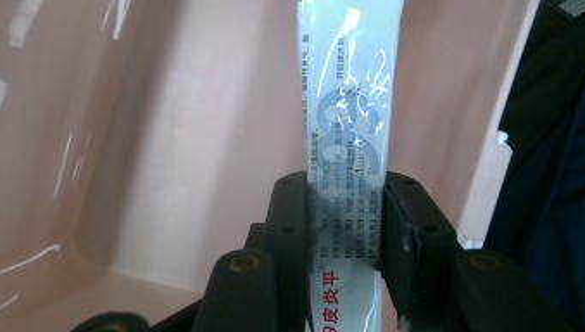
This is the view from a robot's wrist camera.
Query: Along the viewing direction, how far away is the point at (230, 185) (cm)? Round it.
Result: 23 cm.
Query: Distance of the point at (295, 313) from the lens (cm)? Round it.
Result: 8 cm.
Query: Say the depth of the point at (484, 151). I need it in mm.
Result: 118 mm.
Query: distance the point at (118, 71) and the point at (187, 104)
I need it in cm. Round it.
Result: 4 cm.
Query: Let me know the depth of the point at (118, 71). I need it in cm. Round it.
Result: 21 cm.
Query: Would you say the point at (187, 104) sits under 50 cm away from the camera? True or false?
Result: True.
